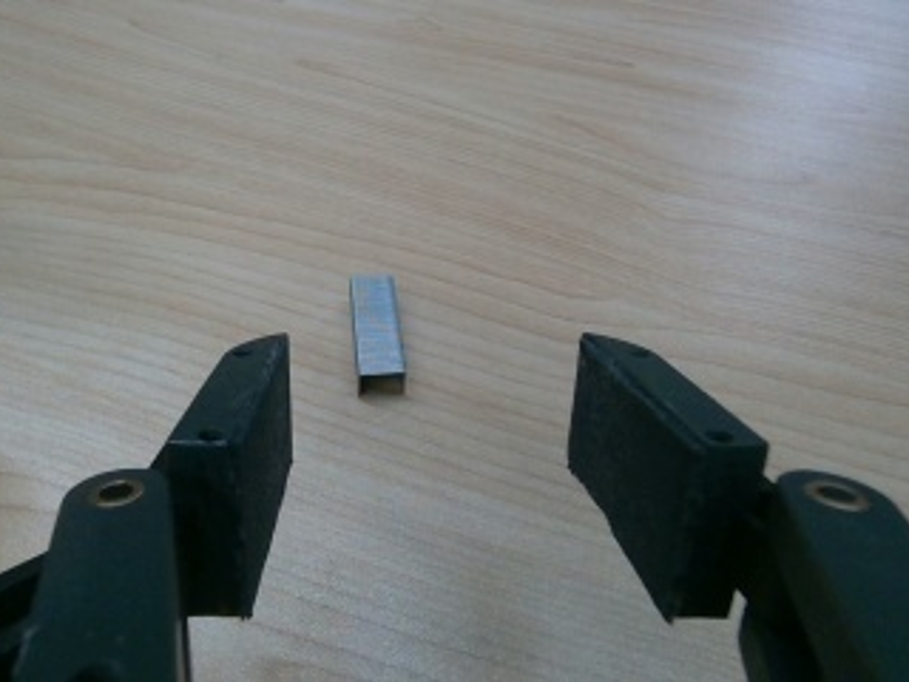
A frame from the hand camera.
> Jaw opening for the strip in m? Digits only.
0.014
> I'd like the real length of the strip, please. (Unit: m) Digits only.
0.035
> Compute the depth of the strip in camera coordinates. (Unit: m) Digits only.
0.169
